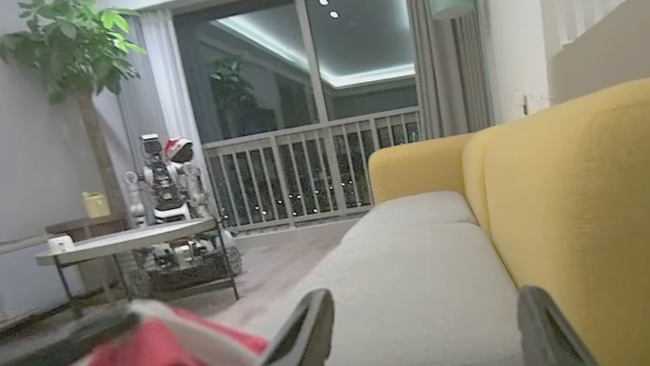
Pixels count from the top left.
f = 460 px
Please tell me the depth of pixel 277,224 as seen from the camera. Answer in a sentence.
It's about 3.73m away.
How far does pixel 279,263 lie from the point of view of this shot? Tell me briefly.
Looks like 3.02m.
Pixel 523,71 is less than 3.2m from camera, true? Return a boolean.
true
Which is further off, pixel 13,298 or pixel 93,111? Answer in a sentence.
I think pixel 93,111.
